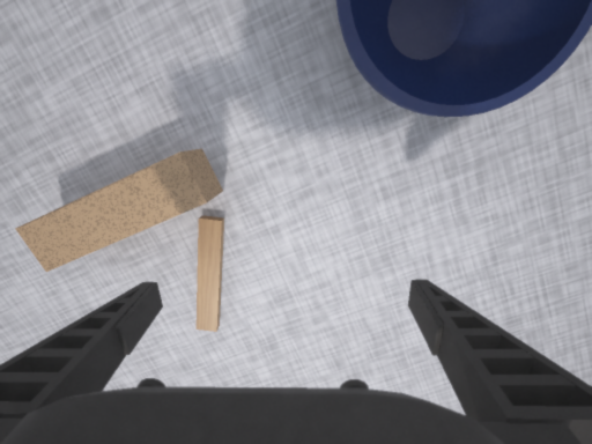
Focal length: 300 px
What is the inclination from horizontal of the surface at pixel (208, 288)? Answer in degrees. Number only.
0
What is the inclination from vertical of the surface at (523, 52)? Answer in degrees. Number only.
23
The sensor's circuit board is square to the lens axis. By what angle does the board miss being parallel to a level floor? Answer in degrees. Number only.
16
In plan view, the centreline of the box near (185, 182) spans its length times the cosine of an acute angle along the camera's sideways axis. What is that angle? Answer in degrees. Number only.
23
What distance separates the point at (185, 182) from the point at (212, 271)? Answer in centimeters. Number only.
6.1
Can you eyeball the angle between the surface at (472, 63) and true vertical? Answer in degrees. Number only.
43
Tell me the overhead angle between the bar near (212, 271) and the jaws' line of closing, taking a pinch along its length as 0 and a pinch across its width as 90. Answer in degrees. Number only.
82
